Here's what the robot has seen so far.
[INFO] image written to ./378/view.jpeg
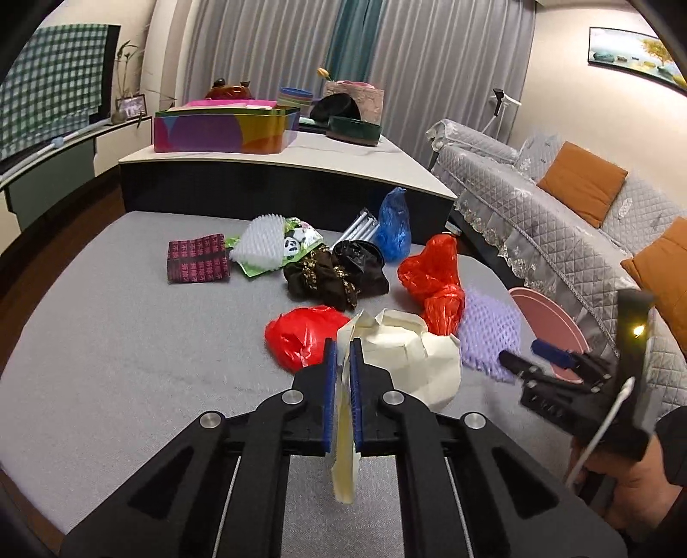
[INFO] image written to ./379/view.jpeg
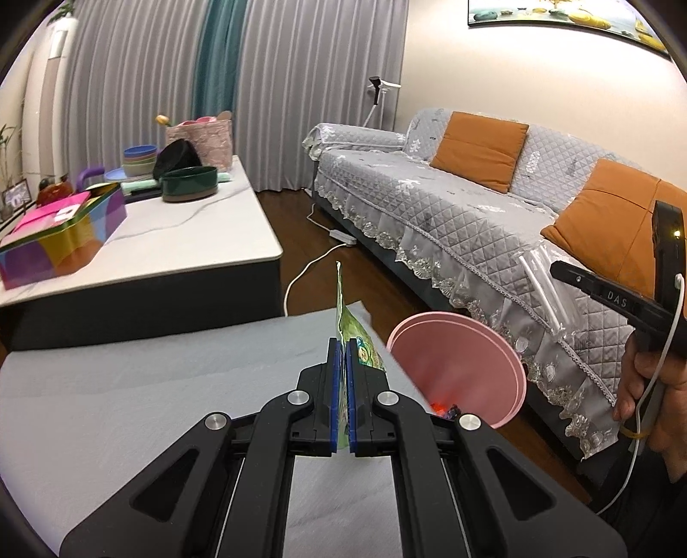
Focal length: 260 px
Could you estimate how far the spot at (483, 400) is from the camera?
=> approx. 43.2 cm
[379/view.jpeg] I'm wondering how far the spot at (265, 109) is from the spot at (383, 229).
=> approx. 149.7 cm
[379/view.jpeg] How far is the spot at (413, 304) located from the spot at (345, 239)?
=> approx. 51.0 cm
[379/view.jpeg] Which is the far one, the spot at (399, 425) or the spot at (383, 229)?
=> the spot at (383, 229)
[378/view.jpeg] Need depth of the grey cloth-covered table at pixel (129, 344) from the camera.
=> approx. 18.5 cm
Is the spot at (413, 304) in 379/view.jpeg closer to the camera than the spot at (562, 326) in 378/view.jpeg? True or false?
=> false
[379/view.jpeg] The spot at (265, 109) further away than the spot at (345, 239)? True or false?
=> true
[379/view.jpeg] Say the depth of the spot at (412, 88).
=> approx. 174.6 cm
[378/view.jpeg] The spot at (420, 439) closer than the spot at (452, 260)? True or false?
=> true
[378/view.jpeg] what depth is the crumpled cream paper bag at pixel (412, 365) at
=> approx. 17.6 cm
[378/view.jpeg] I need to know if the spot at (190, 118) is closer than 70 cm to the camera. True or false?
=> true
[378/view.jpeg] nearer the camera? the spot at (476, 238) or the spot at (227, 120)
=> the spot at (227, 120)
